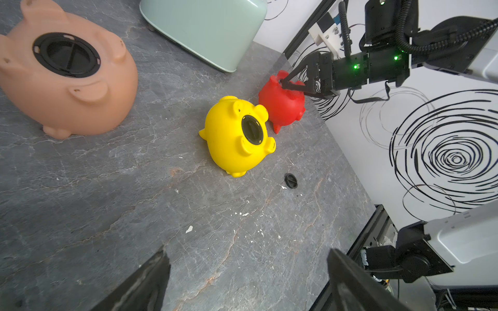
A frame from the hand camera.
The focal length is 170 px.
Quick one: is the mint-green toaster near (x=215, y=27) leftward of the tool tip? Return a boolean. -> True
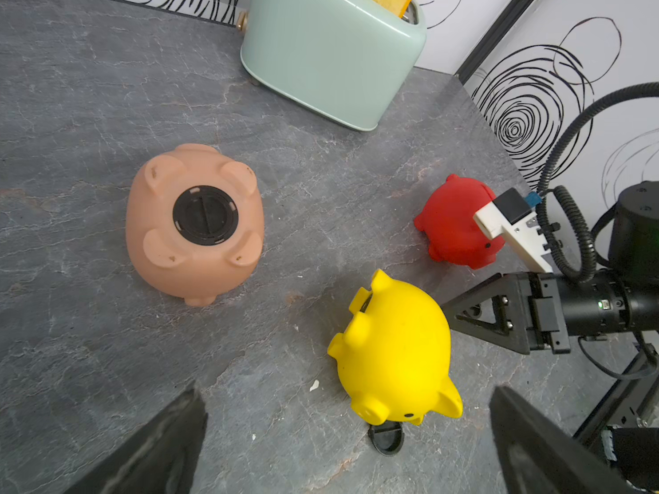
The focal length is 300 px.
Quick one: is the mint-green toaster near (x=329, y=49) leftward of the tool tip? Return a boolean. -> True
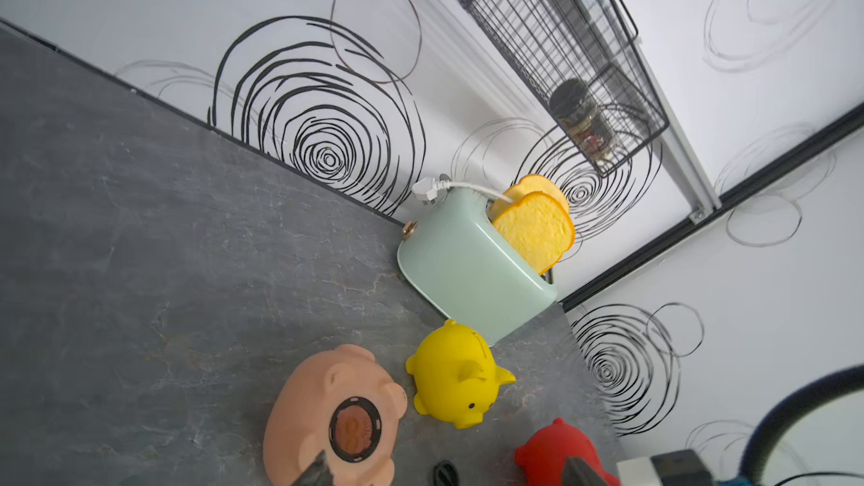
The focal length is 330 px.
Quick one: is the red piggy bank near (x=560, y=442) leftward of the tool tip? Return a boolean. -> False
